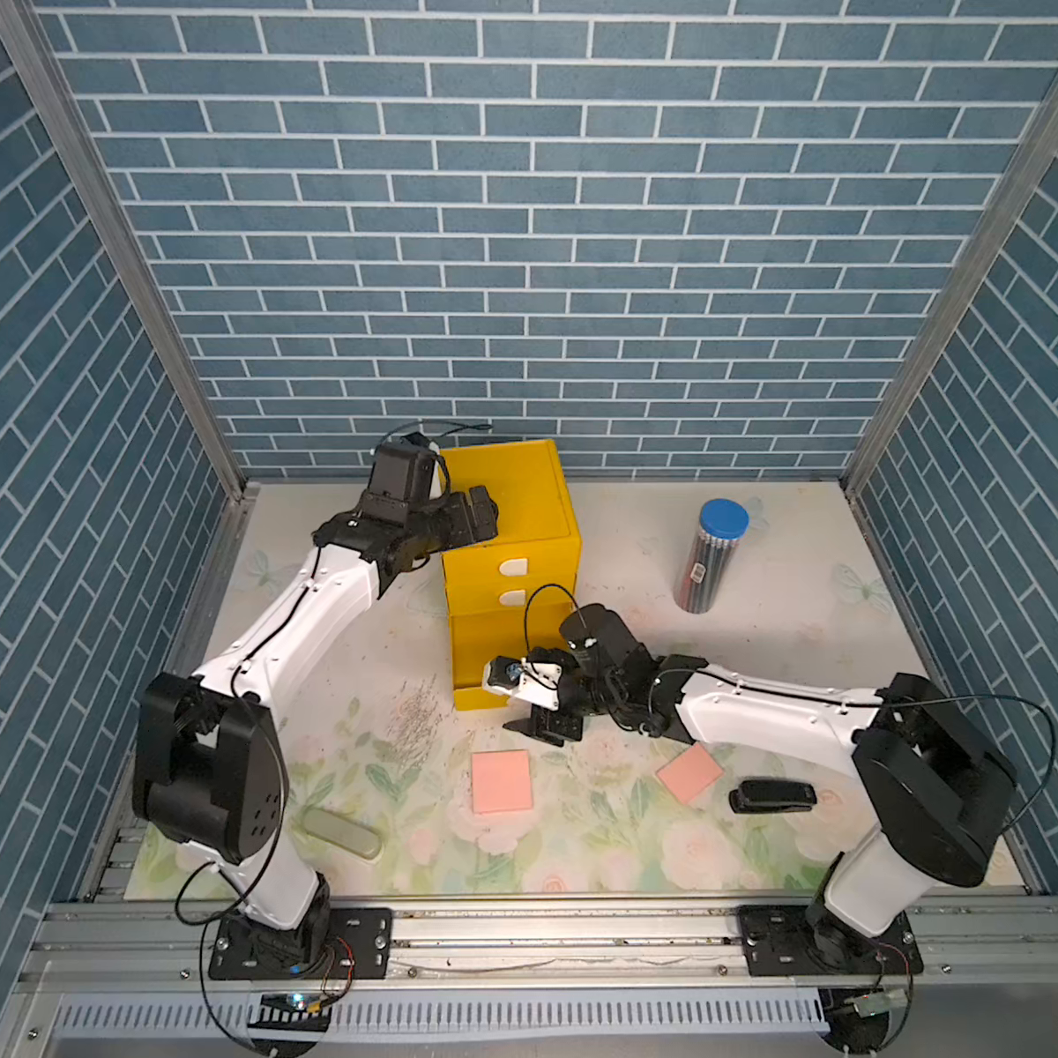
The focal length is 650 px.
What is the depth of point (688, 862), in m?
0.823
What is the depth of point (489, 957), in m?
0.746
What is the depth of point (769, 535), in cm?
116.4
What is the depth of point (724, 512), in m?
0.927
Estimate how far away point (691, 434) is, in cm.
118.4
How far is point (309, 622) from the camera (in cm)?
52.9
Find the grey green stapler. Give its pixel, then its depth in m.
(340, 831), 0.806 m
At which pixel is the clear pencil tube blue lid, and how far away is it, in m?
(723, 521), 0.919 m
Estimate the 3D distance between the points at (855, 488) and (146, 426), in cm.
125.8
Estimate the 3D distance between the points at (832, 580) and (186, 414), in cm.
114.0
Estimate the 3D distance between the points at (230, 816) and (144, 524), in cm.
68.9
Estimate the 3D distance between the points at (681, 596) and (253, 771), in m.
0.748
